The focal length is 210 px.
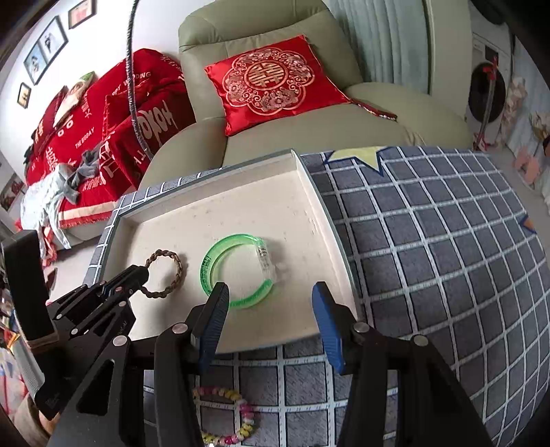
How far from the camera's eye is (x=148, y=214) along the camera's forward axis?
288 mm

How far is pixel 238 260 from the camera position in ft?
0.700

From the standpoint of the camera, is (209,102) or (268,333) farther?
(209,102)

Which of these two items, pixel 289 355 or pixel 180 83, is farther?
pixel 180 83

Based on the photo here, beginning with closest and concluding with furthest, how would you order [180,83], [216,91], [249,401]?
[249,401]
[216,91]
[180,83]

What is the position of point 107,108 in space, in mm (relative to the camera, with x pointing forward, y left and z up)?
(574, 684, 533)

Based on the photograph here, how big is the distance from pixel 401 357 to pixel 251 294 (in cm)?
14.5

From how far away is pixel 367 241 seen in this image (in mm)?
193

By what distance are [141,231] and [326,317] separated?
301mm

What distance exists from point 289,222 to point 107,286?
201mm

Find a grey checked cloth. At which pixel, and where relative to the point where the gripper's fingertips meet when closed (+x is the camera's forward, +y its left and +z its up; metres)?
(429, 240), offset (0.044, -0.164, 0.030)

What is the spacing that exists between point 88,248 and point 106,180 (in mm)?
1100

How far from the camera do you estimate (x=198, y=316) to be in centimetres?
8.6

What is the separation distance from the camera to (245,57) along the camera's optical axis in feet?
1.846

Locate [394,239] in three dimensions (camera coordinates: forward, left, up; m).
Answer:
(0.186, -0.126, -0.004)

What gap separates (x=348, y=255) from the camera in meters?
0.191

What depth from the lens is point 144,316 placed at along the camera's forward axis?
0.201 meters

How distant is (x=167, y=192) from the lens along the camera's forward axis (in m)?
0.272
